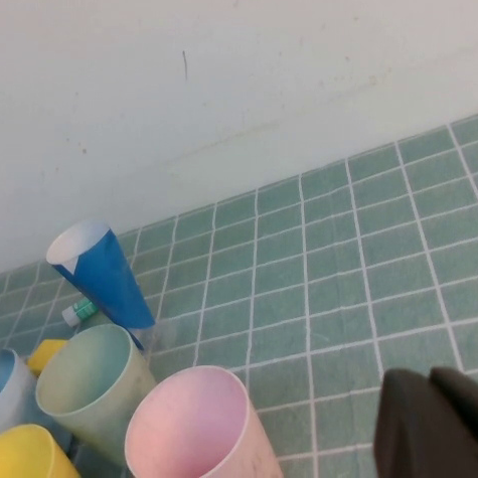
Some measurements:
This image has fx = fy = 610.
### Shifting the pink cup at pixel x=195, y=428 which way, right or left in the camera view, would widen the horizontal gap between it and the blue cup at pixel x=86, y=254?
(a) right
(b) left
(a) right

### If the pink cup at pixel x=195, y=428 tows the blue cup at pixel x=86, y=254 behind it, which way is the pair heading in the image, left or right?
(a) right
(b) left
(a) right

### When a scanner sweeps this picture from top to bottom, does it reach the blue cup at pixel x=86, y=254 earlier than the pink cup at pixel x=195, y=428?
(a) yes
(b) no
(a) yes

